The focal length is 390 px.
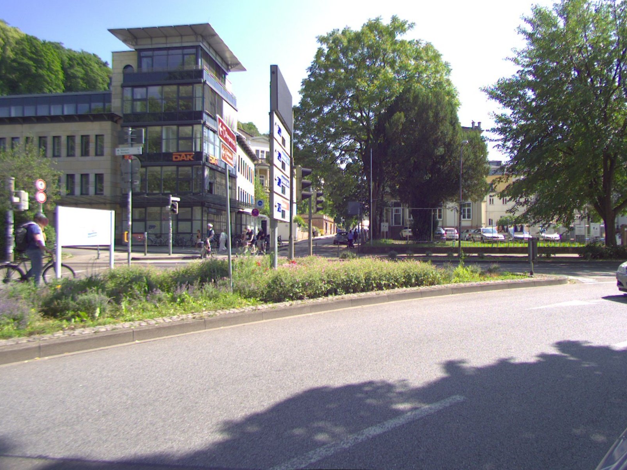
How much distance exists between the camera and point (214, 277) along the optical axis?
9.35 meters

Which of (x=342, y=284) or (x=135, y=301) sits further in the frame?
(x=342, y=284)

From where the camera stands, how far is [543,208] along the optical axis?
20.8 meters

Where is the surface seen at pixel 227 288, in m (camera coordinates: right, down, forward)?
(-1.64, 1.00, 7.59)

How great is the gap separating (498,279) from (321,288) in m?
5.66

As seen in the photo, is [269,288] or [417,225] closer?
[269,288]

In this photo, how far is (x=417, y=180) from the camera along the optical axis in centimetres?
2708

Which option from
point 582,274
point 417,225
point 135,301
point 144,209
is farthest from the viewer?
point 144,209

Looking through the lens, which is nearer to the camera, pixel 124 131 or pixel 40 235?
pixel 40 235

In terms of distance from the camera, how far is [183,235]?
108 feet

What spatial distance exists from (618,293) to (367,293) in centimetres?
600

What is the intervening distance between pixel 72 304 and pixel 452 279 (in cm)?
833

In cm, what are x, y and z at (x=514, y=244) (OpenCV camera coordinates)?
(1515, 73, 2861)

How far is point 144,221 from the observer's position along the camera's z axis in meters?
33.4

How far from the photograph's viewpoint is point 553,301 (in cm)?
794

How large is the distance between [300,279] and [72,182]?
38.4 metres

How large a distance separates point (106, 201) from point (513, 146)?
109 ft

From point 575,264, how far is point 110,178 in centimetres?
3484

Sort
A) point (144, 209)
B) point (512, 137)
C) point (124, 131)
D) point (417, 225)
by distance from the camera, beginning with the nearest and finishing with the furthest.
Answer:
point (124, 131), point (512, 137), point (417, 225), point (144, 209)

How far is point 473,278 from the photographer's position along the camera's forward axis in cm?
1040

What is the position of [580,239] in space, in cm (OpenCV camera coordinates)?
(1987, 36, 2798)

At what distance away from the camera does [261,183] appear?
62.8 m

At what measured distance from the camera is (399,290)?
8.73 m
